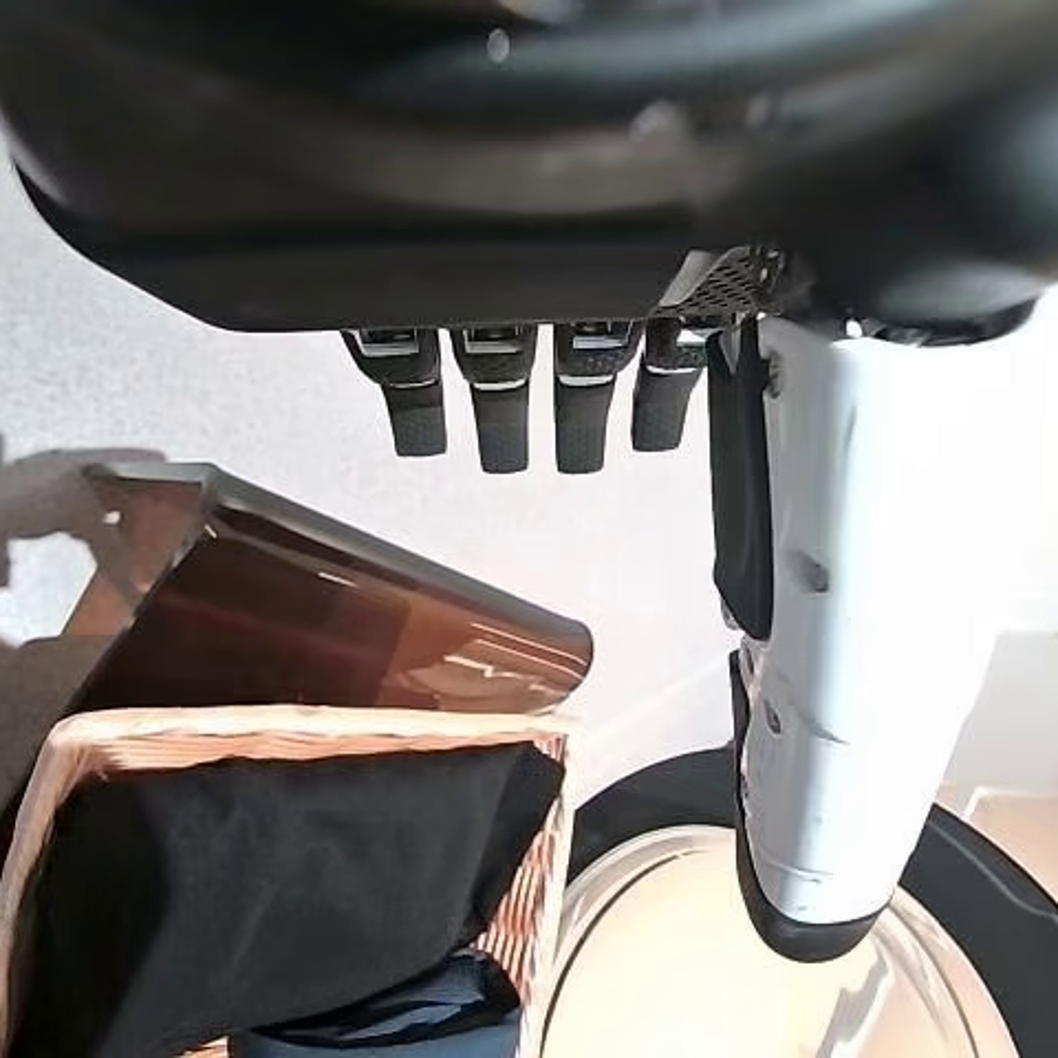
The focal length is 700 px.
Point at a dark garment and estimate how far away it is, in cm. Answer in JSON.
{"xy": [223, 898], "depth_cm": 24.7}
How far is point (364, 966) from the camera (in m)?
0.299
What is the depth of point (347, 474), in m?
0.722
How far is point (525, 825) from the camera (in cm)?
35.2
